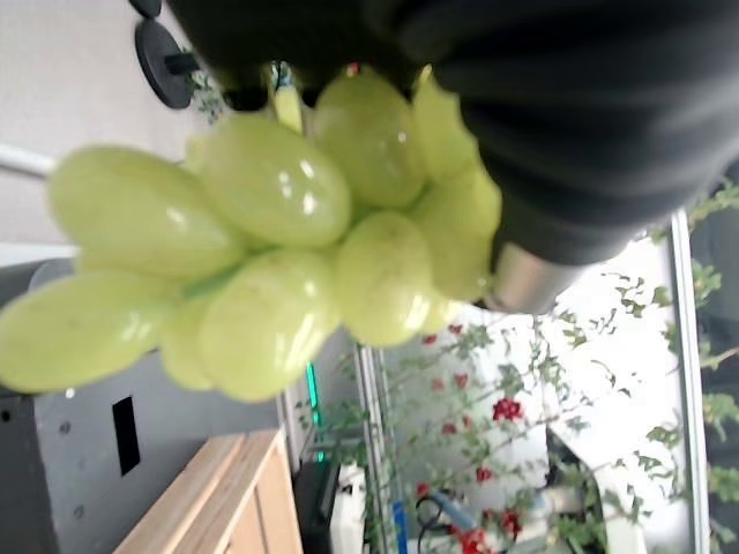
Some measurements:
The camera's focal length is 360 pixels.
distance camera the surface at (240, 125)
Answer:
About 82 mm.
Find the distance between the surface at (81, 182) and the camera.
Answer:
About 77 mm.
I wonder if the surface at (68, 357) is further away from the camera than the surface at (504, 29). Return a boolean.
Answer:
True
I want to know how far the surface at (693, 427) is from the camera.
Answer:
About 820 mm.
